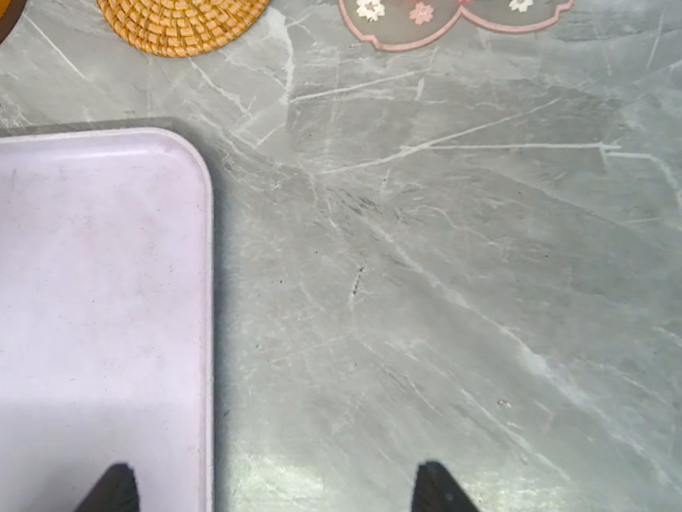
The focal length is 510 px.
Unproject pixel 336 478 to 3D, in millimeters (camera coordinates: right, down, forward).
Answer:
(-4, 90, 238)

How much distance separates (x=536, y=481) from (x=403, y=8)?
0.214 m

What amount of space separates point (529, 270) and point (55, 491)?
0.236 m

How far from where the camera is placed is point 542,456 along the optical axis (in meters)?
0.240

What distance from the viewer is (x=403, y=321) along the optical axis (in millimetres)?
245

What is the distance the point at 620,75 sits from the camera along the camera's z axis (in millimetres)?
258

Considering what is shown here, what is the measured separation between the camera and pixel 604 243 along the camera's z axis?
0.249 meters

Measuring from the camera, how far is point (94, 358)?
0.240 metres

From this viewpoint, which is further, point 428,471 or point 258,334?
point 258,334

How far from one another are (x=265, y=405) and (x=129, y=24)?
197 mm

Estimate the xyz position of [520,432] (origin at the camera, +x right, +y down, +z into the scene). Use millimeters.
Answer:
(74, 68, 241)

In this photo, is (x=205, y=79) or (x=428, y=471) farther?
(x=205, y=79)

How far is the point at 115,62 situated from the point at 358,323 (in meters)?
0.183

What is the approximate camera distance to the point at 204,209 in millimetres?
245

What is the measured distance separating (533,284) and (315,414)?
112 mm

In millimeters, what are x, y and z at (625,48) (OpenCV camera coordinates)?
(135, -95, 260)

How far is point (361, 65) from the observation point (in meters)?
0.259

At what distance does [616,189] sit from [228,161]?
0.182m

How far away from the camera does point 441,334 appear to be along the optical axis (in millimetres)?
245

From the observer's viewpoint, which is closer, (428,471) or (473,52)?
(428,471)

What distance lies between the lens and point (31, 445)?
23.5 centimetres
